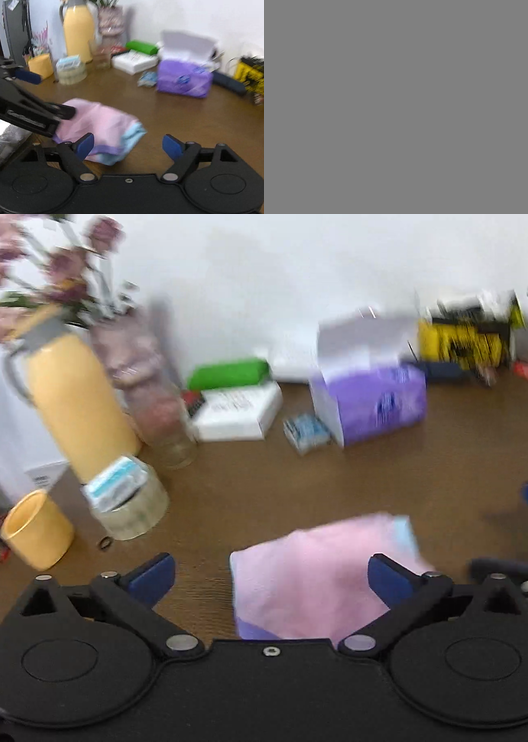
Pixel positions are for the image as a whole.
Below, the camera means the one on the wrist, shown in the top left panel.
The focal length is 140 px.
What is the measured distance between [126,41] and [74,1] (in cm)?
36.9

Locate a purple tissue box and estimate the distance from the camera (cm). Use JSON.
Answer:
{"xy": [183, 80], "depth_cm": 31.9}

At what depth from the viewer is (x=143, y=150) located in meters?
0.22

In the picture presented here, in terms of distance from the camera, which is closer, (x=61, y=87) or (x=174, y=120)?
(x=174, y=120)

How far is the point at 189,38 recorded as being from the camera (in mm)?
276

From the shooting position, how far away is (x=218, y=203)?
0.04m

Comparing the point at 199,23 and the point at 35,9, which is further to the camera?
the point at 35,9

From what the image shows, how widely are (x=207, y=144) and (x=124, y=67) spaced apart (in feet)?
1.16

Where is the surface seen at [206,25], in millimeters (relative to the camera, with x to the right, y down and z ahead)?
(298, -319, 429)

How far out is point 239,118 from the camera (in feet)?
0.88

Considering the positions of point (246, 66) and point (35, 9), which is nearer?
point (246, 66)

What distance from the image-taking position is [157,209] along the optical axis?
0.131 ft

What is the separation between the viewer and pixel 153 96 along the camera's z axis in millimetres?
341

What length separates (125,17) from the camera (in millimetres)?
632

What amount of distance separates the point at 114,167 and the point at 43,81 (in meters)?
0.42

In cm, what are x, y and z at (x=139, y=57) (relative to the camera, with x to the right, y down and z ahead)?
(2.7, -18.0, 48.9)

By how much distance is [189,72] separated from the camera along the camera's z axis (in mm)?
309

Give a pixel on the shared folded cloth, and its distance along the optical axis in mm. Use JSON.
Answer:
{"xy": [100, 123], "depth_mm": 208}

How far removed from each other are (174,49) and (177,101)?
134mm
